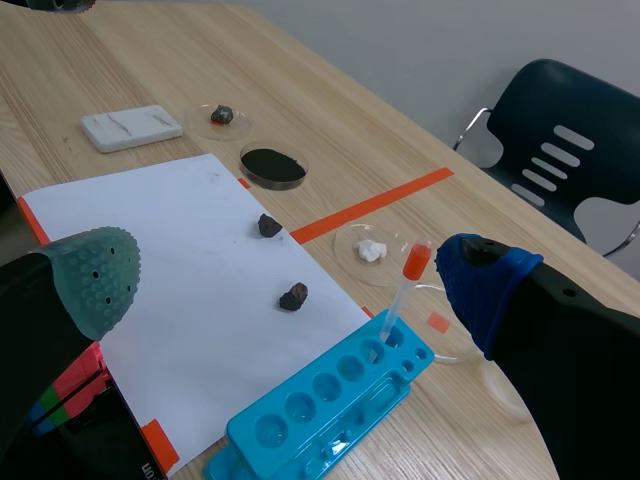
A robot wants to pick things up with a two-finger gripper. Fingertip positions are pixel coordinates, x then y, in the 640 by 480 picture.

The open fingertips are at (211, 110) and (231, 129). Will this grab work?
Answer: Yes

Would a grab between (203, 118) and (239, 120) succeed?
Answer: Yes

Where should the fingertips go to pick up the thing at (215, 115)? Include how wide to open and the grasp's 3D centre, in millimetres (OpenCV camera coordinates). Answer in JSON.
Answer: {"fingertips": [[202, 115], [241, 122]], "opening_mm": 53, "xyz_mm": [-146, -167, 550]}

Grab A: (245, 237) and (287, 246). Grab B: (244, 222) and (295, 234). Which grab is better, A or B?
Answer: B

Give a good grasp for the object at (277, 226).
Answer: [[248, 227], [289, 235]]

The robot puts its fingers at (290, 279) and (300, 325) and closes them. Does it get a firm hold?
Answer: Yes

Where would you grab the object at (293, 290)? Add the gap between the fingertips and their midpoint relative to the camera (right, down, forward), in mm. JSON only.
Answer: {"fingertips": [[288, 285], [297, 319]], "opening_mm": 39, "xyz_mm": [-31, 60, 366]}

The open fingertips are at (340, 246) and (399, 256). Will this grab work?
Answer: Yes

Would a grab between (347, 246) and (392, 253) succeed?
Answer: Yes

